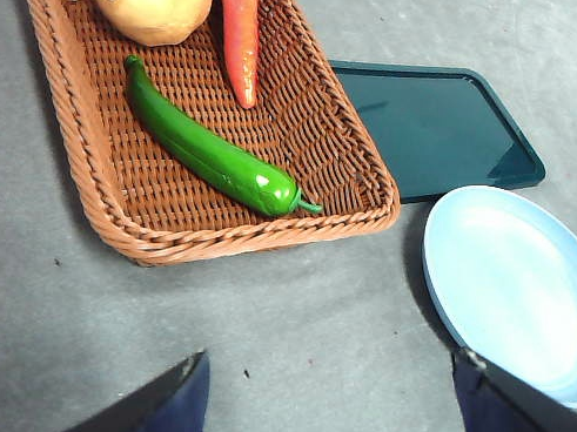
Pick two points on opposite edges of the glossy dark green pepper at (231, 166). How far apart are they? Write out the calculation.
Actual size ~ 14.0 cm
Endpoints: (127, 85), (291, 213)
Size in pixels = sqrt((291 - 127)**2 + (213 - 85)**2) = 208 px
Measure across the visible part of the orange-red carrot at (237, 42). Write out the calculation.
Actual size ~ 2.7 cm
Endpoints: (223, 42), (259, 42)
Size in pixels = 259 - 223 = 36 px
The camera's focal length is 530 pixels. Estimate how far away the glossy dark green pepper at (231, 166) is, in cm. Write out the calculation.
Distance from the camera = focal length * actual size / size in pixels = 530 * 14.0 / 208 = 35.7 cm
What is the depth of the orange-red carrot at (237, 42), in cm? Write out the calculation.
Distance from the camera = focal length * actual size / size in pixels = 530 * 2.7 / 36 = 39.8 cm
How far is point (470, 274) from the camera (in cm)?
43.8
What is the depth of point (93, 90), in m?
0.352
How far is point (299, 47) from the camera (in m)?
0.411
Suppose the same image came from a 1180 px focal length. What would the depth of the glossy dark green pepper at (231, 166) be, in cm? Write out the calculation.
Distance from the camera = focal length * actual size / size in pixels = 1180 * 14.0 / 208 = 79.4 cm
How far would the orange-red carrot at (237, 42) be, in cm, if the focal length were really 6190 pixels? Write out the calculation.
Distance from the camera = focal length * actual size / size in pixels = 6190 * 2.7 / 36 = 464.2 cm
